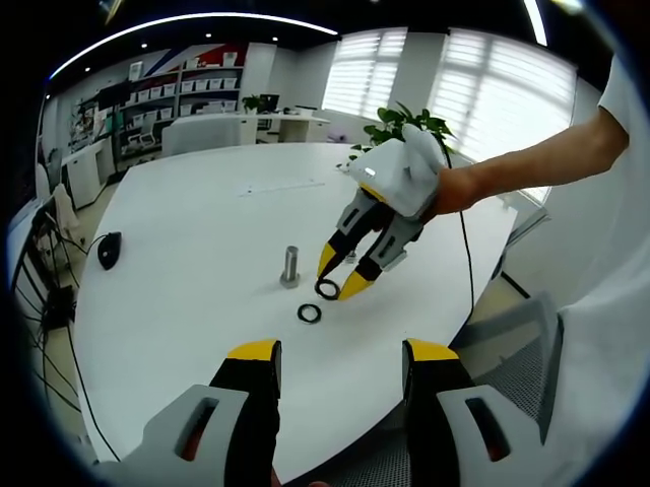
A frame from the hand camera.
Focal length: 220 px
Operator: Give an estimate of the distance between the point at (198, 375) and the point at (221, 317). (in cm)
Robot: I'd say 9.2 centimetres.
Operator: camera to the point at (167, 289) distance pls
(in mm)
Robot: I'd say 258 millimetres.
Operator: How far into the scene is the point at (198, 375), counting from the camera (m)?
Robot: Depth: 0.182 metres.
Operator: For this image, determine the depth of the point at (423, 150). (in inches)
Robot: Close to 6.0 inches.
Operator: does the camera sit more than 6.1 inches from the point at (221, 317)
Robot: Yes.
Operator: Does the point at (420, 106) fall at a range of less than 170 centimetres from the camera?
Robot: No.
